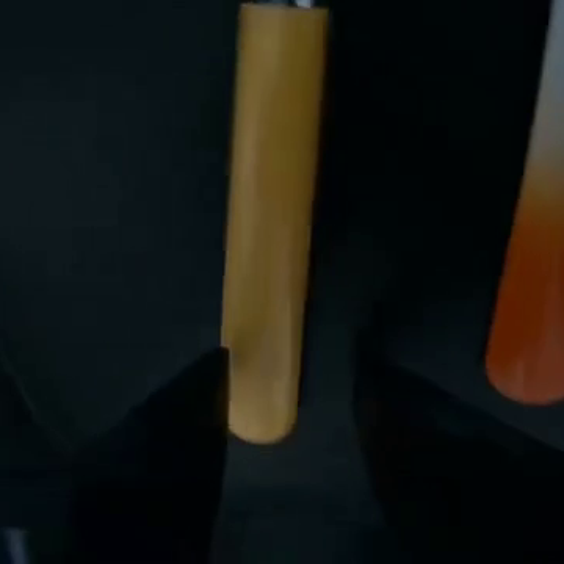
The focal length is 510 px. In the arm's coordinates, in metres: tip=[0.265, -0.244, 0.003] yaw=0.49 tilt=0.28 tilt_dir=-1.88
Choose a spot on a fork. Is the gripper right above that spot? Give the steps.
Fork: at (544, 268)
Going straight down, the gripper lands at: (300, 364)
Offset right in the image ≈ 0.045 m
Offset up in the image ≈ 0.026 m
Image right, in the arm's axes = (cos(yaw), sin(yaw)) = (cos(0.49), sin(0.49)) = (0.882, 0.471)
Image up, in the arm's axes = (-sin(yaw), cos(yaw)) = (-0.471, 0.882)
Move = offset right × image right + offset up × image up = 0.045 × (0.882, 0.471) + 0.026 × (-0.471, 0.882) = (0.027, 0.044) m
Goal = tip + move = (0.265, -0.244) + (0.027, 0.044) = (0.292, -0.200) m
Distance to move = √(0.027² + 0.044²) = 0.052 m
Lined up (within 0.02 m)? 0.052 ≥ 0.02, so no
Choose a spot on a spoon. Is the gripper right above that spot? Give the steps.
Spoon: at (273, 220)
Going straight down, the gripper lands at: (300, 364)
Offset right in the image ≈ -0.007 m
Offset up in the image ≈ 0.033 m
Image right, in the arm's axes = (cos(yaw), sin(yaw)) = (cos(0.49), sin(0.49)) = (0.882, 0.471)
Image up, in the arm's axes = (-sin(yaw), cos(yaw)) = (-0.471, 0.882)
Move = offset right × image right + offset up × image up = -0.007 × (0.882, 0.471) + 0.033 × (-0.471, 0.882) = (-0.022, 0.026) m
Goal = tip + move = (0.265, -0.244) + (-0.022, 0.026) = (0.243, -0.218) m
Distance to move = √((-0.022)² + 0.026²) = 0.034 m
Lined up (within 0.02 m)? 0.034 ≥ 0.02, so no
